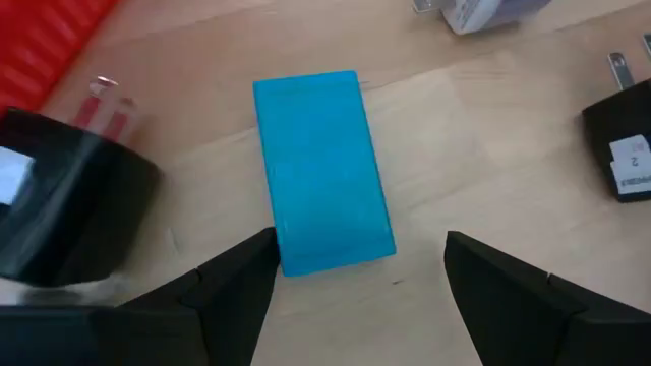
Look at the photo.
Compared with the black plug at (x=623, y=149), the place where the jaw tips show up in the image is lower.
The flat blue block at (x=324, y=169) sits 1.1 in from the gripper's fingertips.
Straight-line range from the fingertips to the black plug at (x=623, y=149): 4.1 in.
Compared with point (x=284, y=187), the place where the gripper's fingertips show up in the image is lower.
